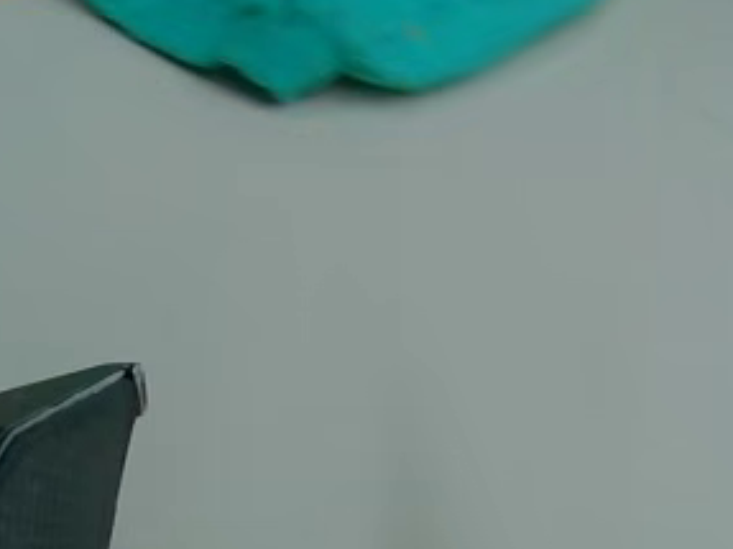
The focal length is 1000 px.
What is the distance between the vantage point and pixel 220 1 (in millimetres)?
341

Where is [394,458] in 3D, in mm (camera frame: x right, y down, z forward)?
(6, 37, 202)

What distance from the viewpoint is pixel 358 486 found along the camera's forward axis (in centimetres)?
19.5

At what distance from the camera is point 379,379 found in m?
0.221

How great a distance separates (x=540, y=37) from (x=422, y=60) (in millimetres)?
85

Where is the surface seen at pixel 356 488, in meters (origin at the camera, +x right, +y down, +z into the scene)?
(-0.001, 0.041, 0.194)

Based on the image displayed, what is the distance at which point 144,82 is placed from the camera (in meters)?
0.316

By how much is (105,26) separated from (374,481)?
0.210 meters

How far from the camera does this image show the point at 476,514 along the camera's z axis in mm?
193

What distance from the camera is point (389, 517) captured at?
0.624 feet

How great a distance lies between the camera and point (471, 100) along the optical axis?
342 mm

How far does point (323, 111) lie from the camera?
1.045 ft

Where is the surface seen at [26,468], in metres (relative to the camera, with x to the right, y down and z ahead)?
(-0.025, 0.014, 0.076)

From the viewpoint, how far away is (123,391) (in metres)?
0.100
